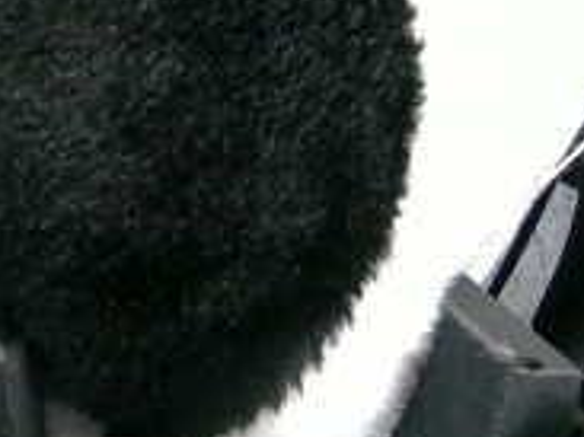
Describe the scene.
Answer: A close-up of black fur fills much of the view, with a bright white area beside it. The white has a fuzzy edge near the bottom. Grey, hard-edged parts show at the lower right, and a bit of grey is visible at the lower left.
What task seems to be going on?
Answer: The gripper seems to be handling or reaching for a soft, furry item, possibly a plush toy.
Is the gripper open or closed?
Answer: It's hard to tell, because the furry item fills most of the view and the gripper's fingers can't be clearly seen.
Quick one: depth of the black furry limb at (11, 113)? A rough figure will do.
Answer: about 83 millimeters
